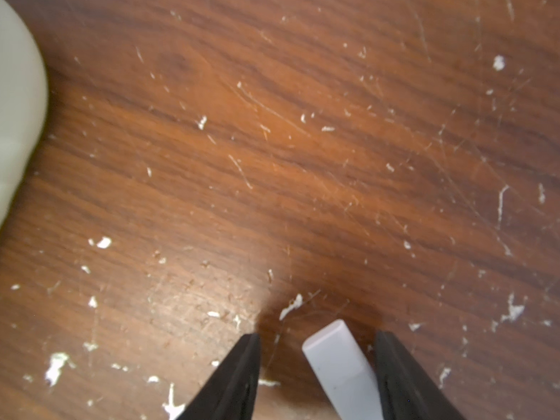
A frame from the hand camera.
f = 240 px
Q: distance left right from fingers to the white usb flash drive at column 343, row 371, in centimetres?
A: right: 1.1 centimetres
